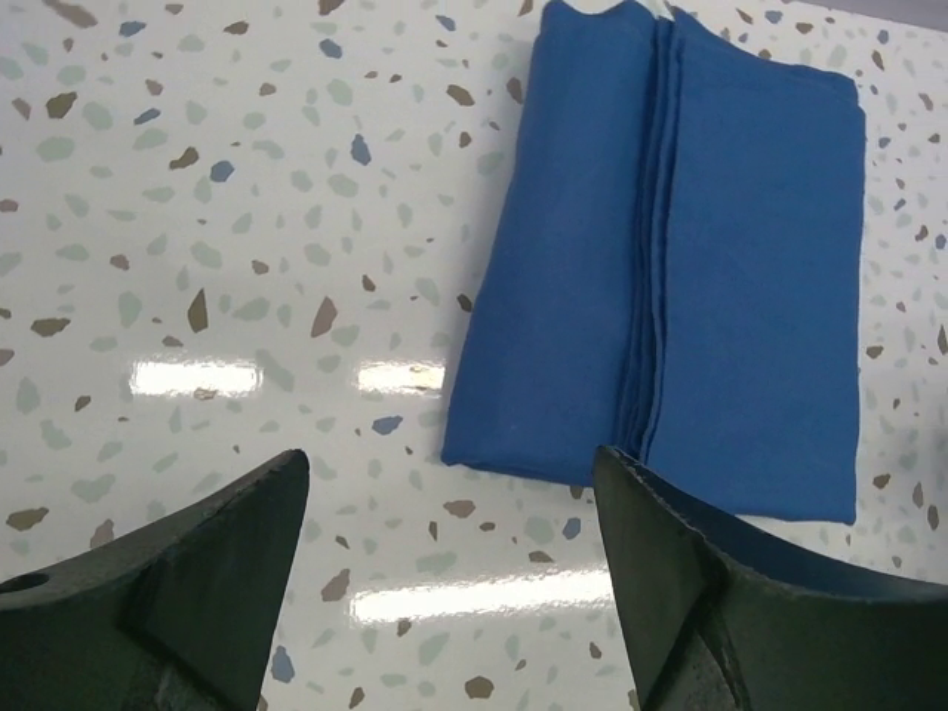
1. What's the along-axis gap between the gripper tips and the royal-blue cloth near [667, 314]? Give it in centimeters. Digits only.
16.0
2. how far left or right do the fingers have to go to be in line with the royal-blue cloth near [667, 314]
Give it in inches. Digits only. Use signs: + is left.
-4.5
